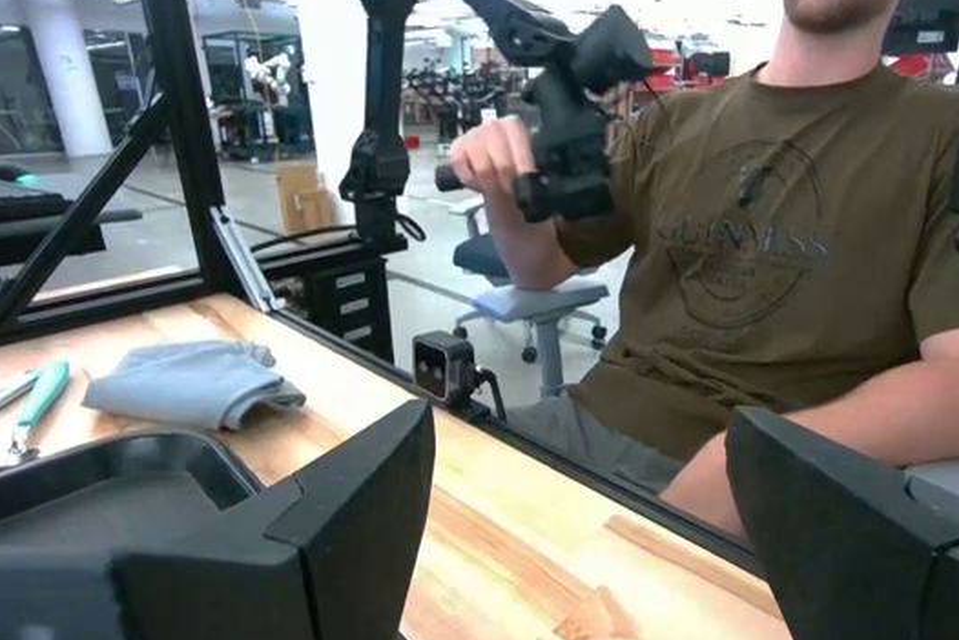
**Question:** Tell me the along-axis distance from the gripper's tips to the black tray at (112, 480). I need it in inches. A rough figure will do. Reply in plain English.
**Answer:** The forward distance from the fingertips along the gripper's pointing direction to the black tray at (112, 480) is 9 in.

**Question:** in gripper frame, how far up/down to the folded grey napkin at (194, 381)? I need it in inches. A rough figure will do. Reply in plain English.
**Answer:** The up/down offset of the folded grey napkin at (194, 381) from the tool axis, in the tool frame, is 6 in down.

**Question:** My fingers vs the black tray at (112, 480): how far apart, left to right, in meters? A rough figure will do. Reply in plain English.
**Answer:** Laterally, the black tray at (112, 480) lies away from the gripper tips by 0.28 m left.

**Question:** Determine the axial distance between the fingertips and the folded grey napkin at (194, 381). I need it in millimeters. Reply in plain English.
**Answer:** Ignoring sideways offset, the folded grey napkin at (194, 381) is ahead of the fingertips along the approach axis by 311 mm.

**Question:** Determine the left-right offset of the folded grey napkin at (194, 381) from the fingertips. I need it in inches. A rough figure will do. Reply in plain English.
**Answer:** The lateral shift required before the jaws line up with the folded grey napkin at (194, 381) is 10 in left.

